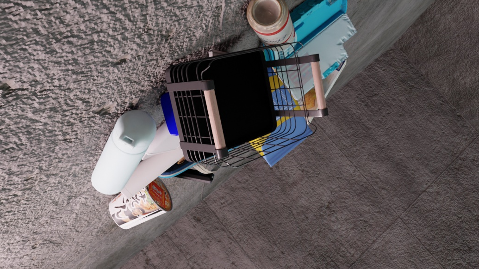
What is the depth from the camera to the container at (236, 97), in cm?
69.2
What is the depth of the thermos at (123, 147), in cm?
74.6
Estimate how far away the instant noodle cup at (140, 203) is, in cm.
110.4
